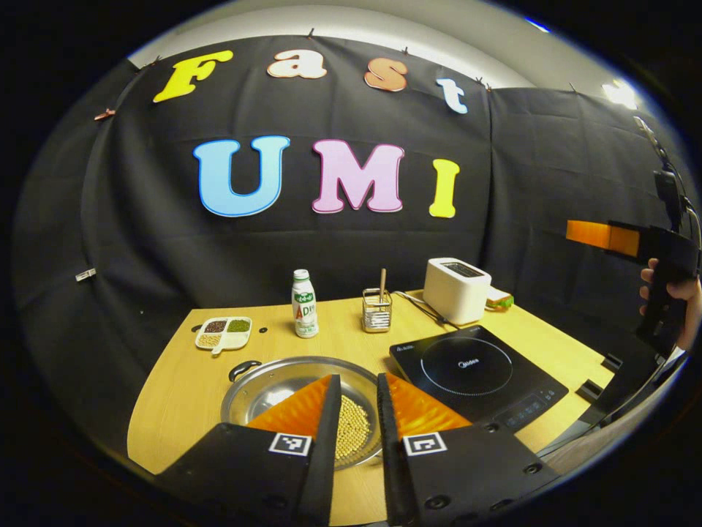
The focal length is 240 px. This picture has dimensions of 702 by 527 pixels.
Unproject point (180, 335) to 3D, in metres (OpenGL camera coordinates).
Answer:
(-0.506, -0.238, -0.524)

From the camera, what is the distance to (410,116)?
28.50 inches

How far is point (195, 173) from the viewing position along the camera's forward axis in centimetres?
59.4

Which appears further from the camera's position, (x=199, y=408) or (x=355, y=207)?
(x=355, y=207)

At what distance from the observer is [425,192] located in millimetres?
865

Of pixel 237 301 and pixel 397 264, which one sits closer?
pixel 237 301

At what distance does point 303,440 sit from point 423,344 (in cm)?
46.1

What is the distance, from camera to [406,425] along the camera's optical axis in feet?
0.26

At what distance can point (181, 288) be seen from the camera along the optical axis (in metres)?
0.66

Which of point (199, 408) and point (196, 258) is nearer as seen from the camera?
point (199, 408)

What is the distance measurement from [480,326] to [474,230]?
2.185 feet

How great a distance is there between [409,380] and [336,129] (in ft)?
2.78

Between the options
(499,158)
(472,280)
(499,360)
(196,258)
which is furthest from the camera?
(499,158)

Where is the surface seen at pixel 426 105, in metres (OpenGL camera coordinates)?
(0.309, 0.749, -0.720)

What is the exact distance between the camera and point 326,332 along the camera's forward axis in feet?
2.09

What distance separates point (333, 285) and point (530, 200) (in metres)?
1.04

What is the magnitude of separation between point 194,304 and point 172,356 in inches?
11.81

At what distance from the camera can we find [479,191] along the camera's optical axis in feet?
3.06

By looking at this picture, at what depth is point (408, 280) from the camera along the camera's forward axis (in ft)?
3.12

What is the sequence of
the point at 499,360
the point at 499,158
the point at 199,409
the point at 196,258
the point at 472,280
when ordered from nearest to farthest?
1. the point at 199,409
2. the point at 499,360
3. the point at 472,280
4. the point at 196,258
5. the point at 499,158

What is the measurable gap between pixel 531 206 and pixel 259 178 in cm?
121.2

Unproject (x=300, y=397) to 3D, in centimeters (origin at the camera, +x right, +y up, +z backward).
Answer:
(-2.9, -8.7, -11.1)

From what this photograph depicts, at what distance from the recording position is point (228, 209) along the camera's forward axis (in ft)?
2.18
